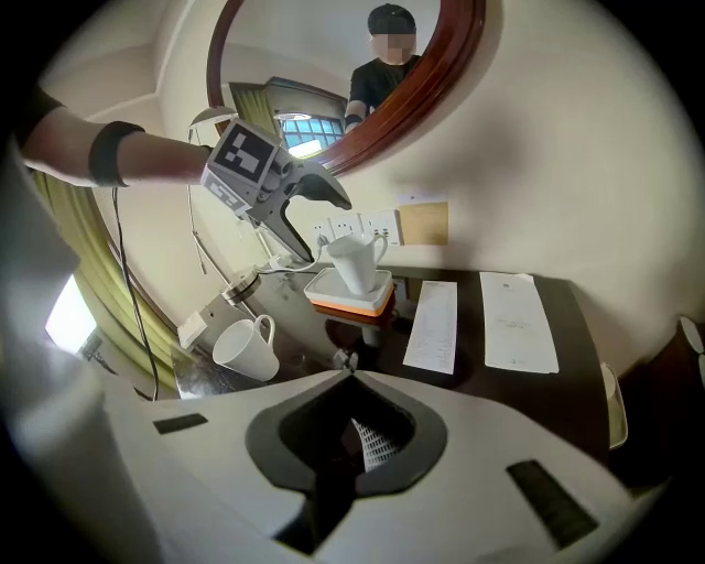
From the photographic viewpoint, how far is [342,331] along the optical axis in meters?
0.30

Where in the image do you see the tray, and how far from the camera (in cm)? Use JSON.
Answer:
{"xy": [350, 294], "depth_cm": 31.5}

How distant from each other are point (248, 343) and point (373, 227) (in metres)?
0.34

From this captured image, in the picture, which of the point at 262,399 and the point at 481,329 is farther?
the point at 481,329

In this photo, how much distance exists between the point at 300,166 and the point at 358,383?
10.41 inches

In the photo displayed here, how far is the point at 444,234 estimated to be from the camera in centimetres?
31.8

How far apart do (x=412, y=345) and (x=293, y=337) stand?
9.14 inches

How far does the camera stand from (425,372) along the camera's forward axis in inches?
7.95

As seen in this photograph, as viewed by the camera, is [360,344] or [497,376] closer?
[497,376]

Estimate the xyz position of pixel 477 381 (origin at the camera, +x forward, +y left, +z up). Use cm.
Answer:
(16.7, -15.8, -12.5)

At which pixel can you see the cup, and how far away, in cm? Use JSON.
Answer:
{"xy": [355, 263], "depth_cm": 25.6}

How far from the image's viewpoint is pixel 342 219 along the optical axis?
1.355 ft

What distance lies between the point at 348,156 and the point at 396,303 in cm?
30.8

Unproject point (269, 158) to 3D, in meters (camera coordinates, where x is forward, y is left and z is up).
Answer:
(0.143, 0.092, 0.137)

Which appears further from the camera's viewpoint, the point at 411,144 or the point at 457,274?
the point at 457,274

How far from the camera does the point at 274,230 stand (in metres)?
0.20

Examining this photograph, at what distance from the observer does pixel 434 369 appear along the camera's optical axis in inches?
7.93

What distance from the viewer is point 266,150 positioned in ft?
0.45

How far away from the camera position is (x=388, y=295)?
32.0 centimetres
